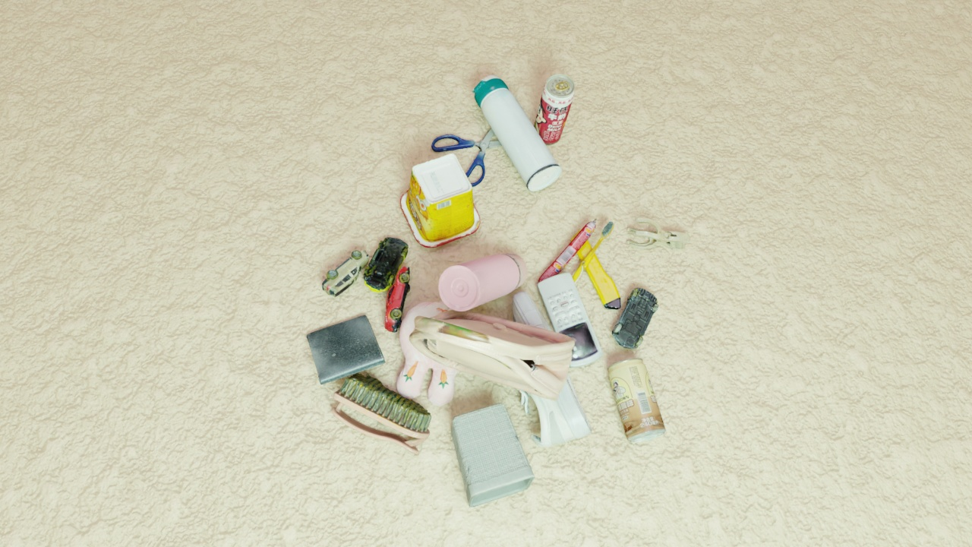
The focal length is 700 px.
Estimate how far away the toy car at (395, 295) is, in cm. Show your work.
Edges: (405, 266), (388, 331)
Real size across the view ≈ 10.5 cm
Size in pixels = √((405 - 388)² + (331 - 266)²) = 67 px
Distance = focal length · real size / size in pixels = 700 · 10.5 / 67 = 109.7 cm
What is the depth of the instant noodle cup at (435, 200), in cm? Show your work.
Edges: (423, 162), (453, 240)
Real size across the view ≈ 13.5 cm
Size in pixels = √((453 - 423)² + (240 - 162)²) = 84 px
Distance = focal length · real size / size in pixels = 700 · 13.5 / 84 = 112.5 cm
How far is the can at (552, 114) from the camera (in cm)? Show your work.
Edges: (564, 74), (545, 143)
Real size across the view ≈ 12.4 cm
Size in pixels = √((564 - 545)² + (143 - 74)²) = 72 px
Distance = focal length · real size / size in pixels = 700 · 12.4 / 72 = 120.6 cm
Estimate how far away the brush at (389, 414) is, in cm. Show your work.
Edges: (340, 387), (426, 439)
Real size across the view ≈ 14.4 cm
Size in pixels = √((426 - 340)² + (439 - 387)²) = 100 px
Distance = focal length · real size / size in pixels = 700 · 14.4 / 100 = 100.8 cm
